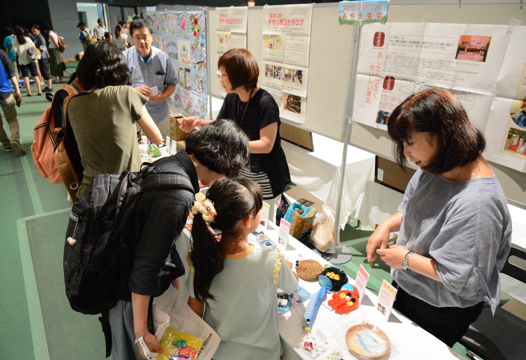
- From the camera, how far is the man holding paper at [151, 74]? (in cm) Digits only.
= 276.6
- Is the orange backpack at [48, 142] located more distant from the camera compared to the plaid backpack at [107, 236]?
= Yes.
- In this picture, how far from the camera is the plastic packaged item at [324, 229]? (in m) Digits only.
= 2.295
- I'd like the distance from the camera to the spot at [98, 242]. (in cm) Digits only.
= 114.7
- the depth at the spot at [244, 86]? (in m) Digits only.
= 1.782
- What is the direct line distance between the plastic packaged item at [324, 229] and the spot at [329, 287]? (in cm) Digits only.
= 85.4
